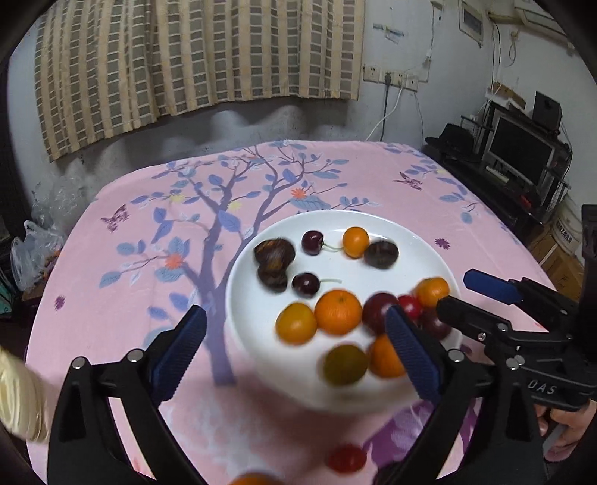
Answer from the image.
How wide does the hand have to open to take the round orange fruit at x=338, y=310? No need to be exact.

0.04 m

